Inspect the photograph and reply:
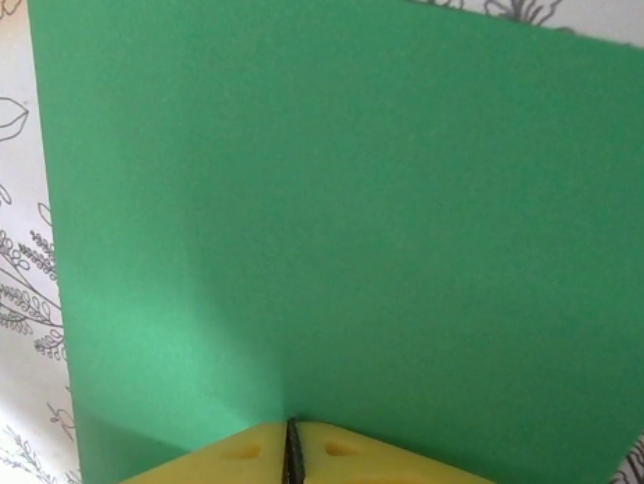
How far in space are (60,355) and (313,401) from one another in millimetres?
67

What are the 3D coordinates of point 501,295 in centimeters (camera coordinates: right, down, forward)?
(2.1, 0.6, 6.6)

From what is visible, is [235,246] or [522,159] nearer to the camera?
[522,159]

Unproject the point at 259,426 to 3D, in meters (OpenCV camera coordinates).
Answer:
(-0.010, 0.029, 0.086)

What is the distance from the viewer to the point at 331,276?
2.97 inches

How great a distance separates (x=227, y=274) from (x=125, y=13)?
40mm

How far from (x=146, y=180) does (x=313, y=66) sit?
0.035 meters

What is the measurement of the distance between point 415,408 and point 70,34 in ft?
0.248

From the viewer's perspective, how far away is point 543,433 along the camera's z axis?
0.071m

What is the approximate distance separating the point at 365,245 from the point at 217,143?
0.082 ft

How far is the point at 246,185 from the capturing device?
0.076 metres

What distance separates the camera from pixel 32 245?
107 mm

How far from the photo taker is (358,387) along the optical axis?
0.266 feet

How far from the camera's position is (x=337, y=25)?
6.1cm

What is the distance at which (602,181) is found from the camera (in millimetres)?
56

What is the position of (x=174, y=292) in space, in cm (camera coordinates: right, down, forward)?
(-2.5, 0.9, 9.2)

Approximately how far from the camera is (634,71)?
5.1 cm

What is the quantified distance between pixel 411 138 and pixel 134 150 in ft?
0.145

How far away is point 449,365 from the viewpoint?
0.238 feet

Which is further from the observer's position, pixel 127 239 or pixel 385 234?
pixel 127 239

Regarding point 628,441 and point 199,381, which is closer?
point 628,441
